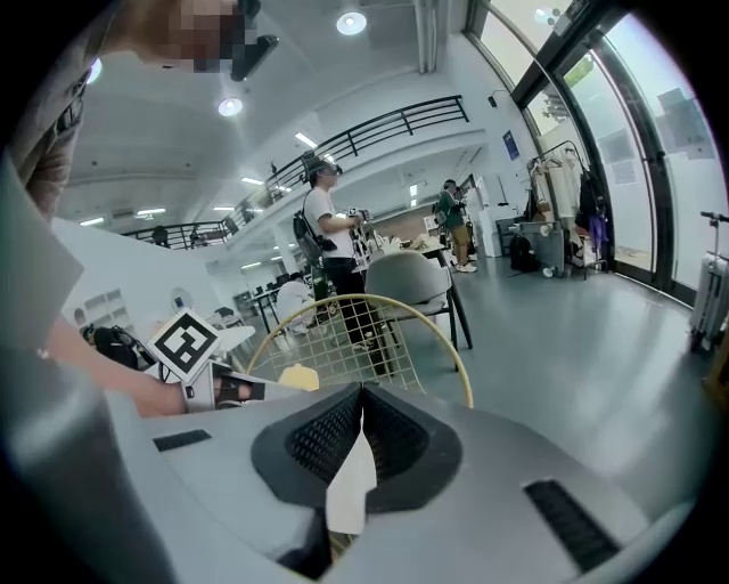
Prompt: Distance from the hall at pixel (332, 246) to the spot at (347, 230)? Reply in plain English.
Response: Straight-line distance, the spot at (347, 230) to the hall at pixel (332, 246): 0.21 m.

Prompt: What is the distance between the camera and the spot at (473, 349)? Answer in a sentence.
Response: From the viewpoint of this photo, the spot at (473, 349) is 1.07 m away.

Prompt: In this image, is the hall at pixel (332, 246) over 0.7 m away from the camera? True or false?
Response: true

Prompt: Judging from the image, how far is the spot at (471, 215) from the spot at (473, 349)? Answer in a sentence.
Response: The spot at (471, 215) and the spot at (473, 349) sit about 4.17 m from each other.

